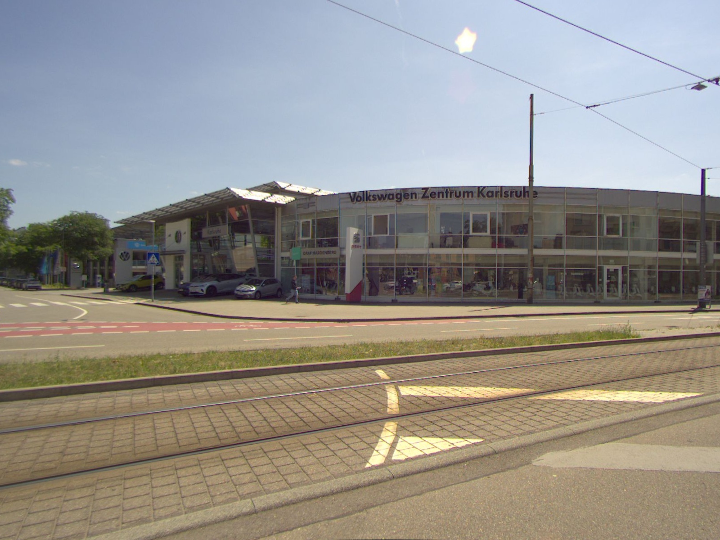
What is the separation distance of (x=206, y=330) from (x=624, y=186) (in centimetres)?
2722

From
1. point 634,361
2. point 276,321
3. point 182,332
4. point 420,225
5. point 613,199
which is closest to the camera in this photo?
point 634,361

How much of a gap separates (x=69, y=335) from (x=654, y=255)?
31666mm

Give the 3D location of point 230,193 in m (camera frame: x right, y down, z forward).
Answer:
(-9.32, -5.30, 32.73)

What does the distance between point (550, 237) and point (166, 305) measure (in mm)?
23365

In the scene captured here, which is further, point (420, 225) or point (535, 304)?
point (420, 225)

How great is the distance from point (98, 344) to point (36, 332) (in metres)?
3.69

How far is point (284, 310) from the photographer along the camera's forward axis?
21.1 m

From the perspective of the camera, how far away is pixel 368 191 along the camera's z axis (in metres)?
30.0

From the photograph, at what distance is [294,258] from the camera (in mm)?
34299

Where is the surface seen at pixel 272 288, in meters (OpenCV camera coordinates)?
(-6.51, 1.31, 33.88)

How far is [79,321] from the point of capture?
1565cm

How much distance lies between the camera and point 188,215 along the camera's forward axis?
132 ft

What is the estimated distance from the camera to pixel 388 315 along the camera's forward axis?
18.6 m

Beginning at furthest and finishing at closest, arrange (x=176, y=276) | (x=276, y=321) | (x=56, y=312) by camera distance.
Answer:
(x=176, y=276) > (x=56, y=312) > (x=276, y=321)

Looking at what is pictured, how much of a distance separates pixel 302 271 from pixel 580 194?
66.5 feet

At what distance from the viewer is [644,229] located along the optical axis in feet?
94.8

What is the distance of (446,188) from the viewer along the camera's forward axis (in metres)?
28.3

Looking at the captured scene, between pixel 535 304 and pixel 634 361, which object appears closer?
pixel 634 361

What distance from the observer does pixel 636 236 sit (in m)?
27.9

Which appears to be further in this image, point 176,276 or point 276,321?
point 176,276

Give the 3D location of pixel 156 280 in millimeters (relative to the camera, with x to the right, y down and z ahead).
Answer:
(-20993, 1078, 47629)

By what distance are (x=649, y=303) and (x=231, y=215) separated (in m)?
36.7
